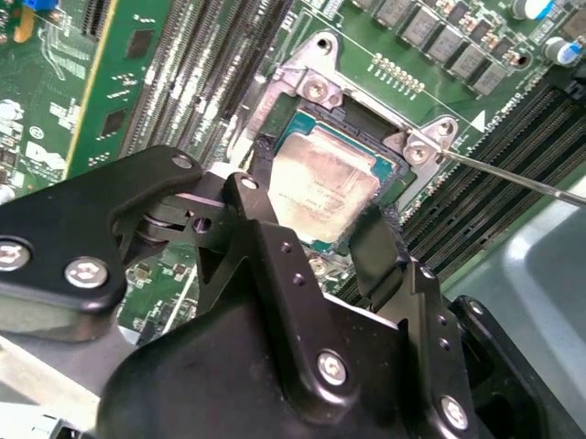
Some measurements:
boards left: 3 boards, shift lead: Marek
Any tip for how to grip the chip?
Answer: Hold it by the edges, gently
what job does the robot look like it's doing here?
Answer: Installing or removing a processor
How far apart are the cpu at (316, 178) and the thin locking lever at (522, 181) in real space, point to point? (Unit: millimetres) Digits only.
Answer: 70
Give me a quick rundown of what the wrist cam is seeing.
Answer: A black multi-jointed gripper is reaching over a green circuit board. Between its fingers is a square chip with a metal lid, sitting by a silver metal socket frame with a thin metal rod sticking out to the right. Rows of long dark slots run along both sides of the socket area.
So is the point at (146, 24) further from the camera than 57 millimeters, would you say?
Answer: Yes
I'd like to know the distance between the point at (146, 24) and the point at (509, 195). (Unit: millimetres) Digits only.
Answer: 151
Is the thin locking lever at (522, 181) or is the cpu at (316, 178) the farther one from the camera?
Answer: cpu
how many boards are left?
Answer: There are 3 boards left.
